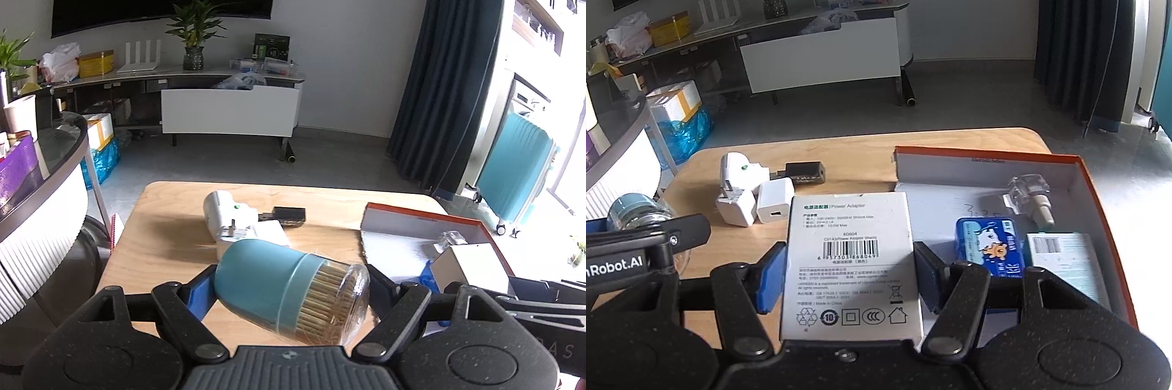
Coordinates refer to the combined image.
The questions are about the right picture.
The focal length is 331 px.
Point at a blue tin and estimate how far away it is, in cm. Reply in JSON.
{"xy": [988, 246], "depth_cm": 26.3}
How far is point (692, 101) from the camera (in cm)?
132.1
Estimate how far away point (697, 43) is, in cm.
126.5
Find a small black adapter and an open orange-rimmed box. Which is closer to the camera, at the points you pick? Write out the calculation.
Small black adapter: pixel (806, 172), depth ≈ 40.1 cm
Open orange-rimmed box: pixel (1077, 205), depth ≈ 30.2 cm
Comparison: 30.2 < 40.1
Closer: open orange-rimmed box
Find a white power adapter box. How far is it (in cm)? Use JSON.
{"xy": [851, 264], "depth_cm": 11.5}
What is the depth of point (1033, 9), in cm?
133.6
